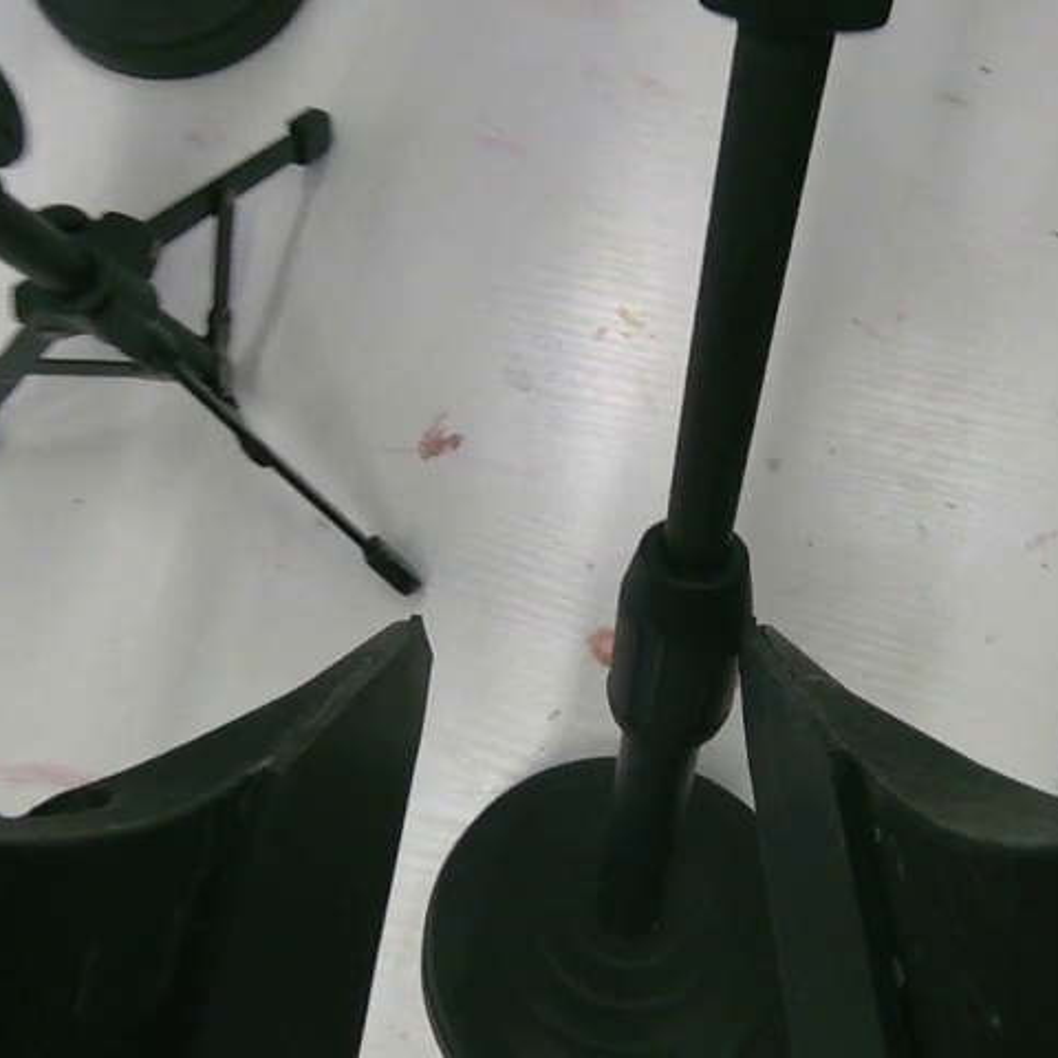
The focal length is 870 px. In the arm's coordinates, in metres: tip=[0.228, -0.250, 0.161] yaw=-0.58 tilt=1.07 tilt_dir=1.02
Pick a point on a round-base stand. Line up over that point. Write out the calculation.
Round-base stand: at (530, 979)
Where the gripper would land: (622, 680)
Gap right in the picture ≈ -0.023 m
Gap up in the picture ≈ -0.082 m
Picture right, in the arm's axes = (cos(yaw), sin(yaw)) = (cos(-0.58), sin(-0.58)) = (0.836, -0.548)
Picture up, in the arm's axes = (-sin(yaw), cos(yaw)) = (0.548, 0.836)
Move = gap right × picture right + gap up × picture up = -0.023 × (0.836, -0.548) + (-0.082) × (0.548, 0.836) = (-0.064, -0.056) m
New position = tip + move = (0.228, -0.250) + (-0.064, -0.056) = (0.164, -0.306) m
Length of the move = √((-0.064)² + (-0.056)²) = 0.085 m
Lined up before moving (within 0.02 m)? 0.085 ≥ 0.02, so no
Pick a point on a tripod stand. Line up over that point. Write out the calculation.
Tripod stand: at (89, 265)
Where the gripper would land: (622, 680)
Gap right in the picture ≈ -0.134 m
Gap up in the picture ≈ 0.102 m
Picture right, in the arm's axes = (cos(yaw), sin(yaw)) = (cos(-0.58), sin(-0.58)) = (0.836, -0.548)
Picture up, in the arm's axes = (-sin(yaw), cos(yaw)) = (0.548, 0.836)
Move = gap right × picture right + gap up × picture up = -0.134 × (0.836, -0.548) + 0.102 × (0.548, 0.836) = (-0.056, 0.159) m
New position = tip + move = (0.228, -0.250) + (-0.056, 0.159) = (0.172, -0.091) m
Length of the move = √((-0.056)² + 0.159²) = 0.169 m
Lined up before moving (within 0.02 m)? 0.169 ≥ 0.02, so no
